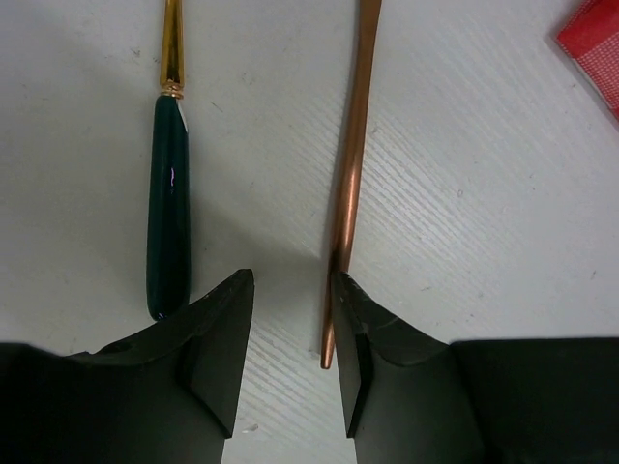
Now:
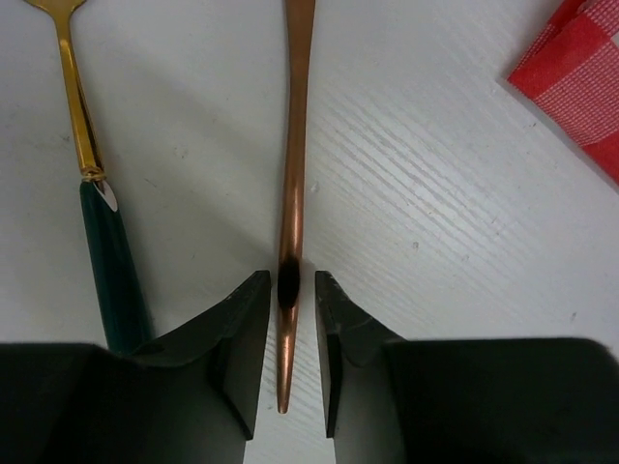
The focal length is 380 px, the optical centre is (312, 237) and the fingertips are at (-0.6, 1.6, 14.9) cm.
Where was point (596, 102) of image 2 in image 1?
out of view
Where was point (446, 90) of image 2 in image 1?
[499, 43]
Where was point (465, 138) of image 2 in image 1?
[511, 92]
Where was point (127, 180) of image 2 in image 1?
[198, 102]
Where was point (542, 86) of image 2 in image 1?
[588, 45]
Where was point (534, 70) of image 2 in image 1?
[583, 28]
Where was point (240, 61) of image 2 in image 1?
out of view
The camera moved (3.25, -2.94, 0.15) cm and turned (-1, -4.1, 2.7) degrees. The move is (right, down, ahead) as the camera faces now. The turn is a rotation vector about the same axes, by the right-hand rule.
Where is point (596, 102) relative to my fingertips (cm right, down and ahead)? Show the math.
Same point in image 1: out of view, so can't triangulate
Depth by eye ≈ 13.9 cm
Right of the camera ≈ 10.6 cm
Down from the camera ≈ -5.0 cm
Offset = (right, down, depth) - fingertips = (10.6, -5.0, 13.9) - (-0.6, 1.6, 14.9) = (11.2, -6.6, -1.0) cm
Between the fingers? no
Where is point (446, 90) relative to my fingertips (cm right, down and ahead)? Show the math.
Same point in image 1: (499, 43)
Lens distortion: small
Without the rotation = (499, 43) rotated by (1, 4.1, -2.7) degrees = (526, 17)
Disparity in x = 526 - 446 = 80 px
Pixels from centre = 526 - 312 = 214 px
Depth = (focal length · move right - pixels from centre · move ahead) / disparity = (380 · 3.25 - 214 · 0.15) / 80 = (1235 - 32.1) / 80 = 1202.9 / 80 = 15.0 cm
Right of the camera = (x - centre x) · depth / focal length = (446 - 312) · 15.0 / 380 = 5.3 cm
Down from the camera = (y - centre y) · depth / focal length = (90 - 237) · 15.0 / 380 = -5.8 cm
Offset = (right, down, depth) - fingertips = (5.3, -5.8, 15.0) - (-0.6, 1.6, 14.9) = (5.9, -7.4, 0.1) cm
Between the fingers? no
